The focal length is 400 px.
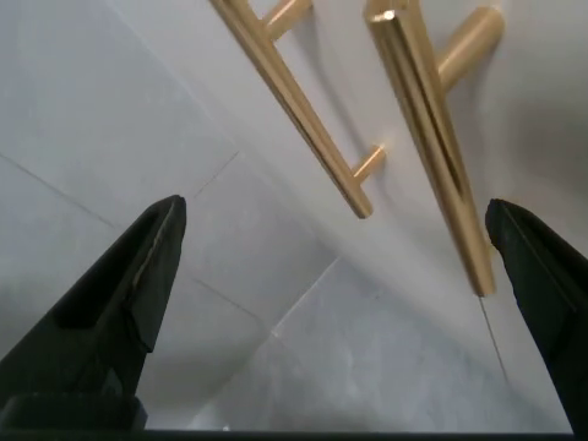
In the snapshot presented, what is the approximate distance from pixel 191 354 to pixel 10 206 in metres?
0.43

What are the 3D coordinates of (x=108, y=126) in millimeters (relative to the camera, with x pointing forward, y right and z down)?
(514, -234, -119)

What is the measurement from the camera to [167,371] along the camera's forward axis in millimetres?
778

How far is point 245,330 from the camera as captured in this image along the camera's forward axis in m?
0.84

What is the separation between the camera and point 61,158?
1.646ft

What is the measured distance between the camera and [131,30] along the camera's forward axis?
1.567 ft

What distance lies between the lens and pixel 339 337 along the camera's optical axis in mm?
818

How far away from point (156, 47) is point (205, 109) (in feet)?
0.35

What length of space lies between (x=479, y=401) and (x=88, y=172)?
67.7 cm

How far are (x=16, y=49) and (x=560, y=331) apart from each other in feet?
1.75

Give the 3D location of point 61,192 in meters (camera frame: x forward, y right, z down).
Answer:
(0.520, -0.296, -0.035)

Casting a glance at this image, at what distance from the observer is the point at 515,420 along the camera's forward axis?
59.8cm

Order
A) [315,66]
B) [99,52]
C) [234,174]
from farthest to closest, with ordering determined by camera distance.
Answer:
[234,174], [99,52], [315,66]

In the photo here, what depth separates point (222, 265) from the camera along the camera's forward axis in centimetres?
72.7

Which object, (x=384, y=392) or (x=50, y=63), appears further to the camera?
(x=384, y=392)

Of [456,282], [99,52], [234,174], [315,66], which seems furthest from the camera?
[234,174]

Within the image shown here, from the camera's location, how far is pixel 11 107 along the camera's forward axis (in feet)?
1.48

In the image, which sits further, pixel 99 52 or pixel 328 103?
pixel 99 52

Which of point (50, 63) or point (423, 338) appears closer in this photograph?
point (50, 63)

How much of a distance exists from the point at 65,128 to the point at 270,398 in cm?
64.2

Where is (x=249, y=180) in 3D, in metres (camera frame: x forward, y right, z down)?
(0.672, -0.074, -0.067)

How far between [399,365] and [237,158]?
47.2 centimetres

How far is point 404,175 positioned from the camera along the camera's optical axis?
0.832ft
